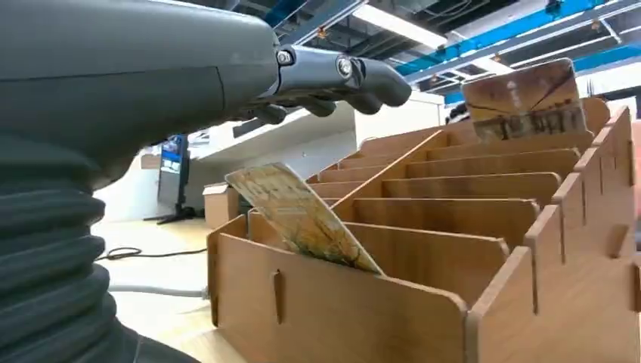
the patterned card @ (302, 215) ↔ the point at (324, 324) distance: 4.7 cm
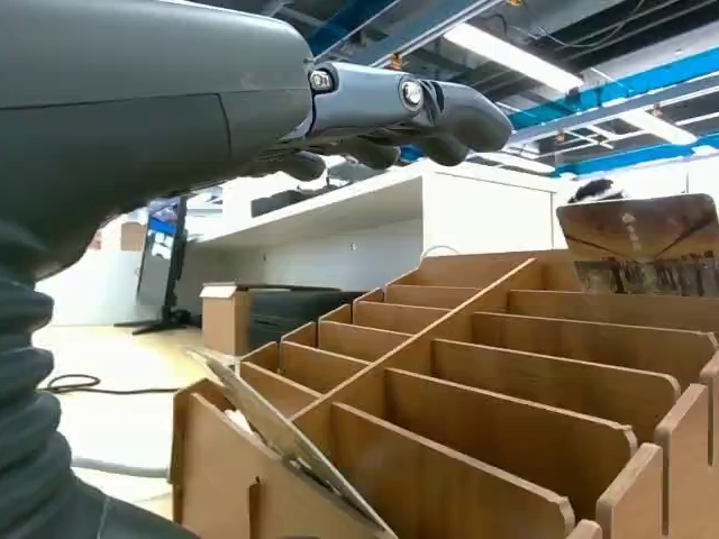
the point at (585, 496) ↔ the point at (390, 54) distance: 319.9 cm
